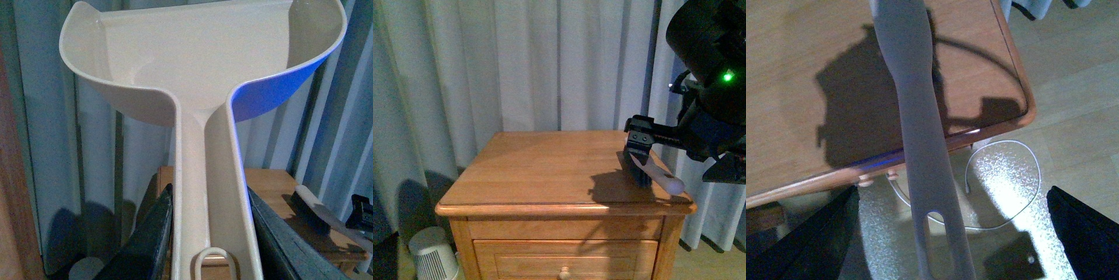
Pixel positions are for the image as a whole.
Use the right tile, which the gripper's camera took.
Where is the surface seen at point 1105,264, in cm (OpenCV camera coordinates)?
(5.4, 3.8, 7.1)

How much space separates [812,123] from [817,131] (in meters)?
0.011

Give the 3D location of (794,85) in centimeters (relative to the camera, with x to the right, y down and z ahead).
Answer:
(-14.6, -6.0, 24.4)

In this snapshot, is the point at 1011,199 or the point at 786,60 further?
the point at 1011,199

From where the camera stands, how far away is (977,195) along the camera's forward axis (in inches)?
26.62

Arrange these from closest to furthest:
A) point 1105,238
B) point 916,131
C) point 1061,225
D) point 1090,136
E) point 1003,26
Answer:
point 1105,238 → point 1061,225 → point 916,131 → point 1003,26 → point 1090,136

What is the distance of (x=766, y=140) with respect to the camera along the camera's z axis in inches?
9.55

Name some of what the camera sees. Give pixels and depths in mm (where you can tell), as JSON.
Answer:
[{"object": "brush handle", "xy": [912, 99], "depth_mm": 147}, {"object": "white cable", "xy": [1039, 175]}]

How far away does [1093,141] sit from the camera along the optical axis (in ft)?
2.085

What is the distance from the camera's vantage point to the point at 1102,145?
2.069ft

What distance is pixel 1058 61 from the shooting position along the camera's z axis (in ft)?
2.209

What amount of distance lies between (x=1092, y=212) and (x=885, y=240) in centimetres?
71.5

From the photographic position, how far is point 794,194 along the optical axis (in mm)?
239

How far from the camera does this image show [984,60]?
21.1 cm

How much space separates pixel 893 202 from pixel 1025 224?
0.389m

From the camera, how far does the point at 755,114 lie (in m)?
0.249

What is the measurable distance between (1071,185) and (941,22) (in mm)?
602

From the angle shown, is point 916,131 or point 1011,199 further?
point 1011,199
